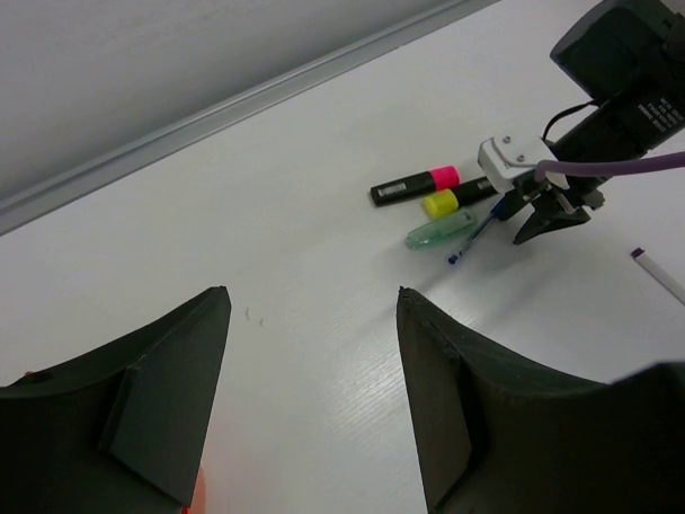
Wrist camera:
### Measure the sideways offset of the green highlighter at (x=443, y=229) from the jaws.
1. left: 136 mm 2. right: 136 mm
2. right: 136 mm

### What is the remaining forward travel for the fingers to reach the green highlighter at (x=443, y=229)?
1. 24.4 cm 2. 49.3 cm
1. 24.4 cm

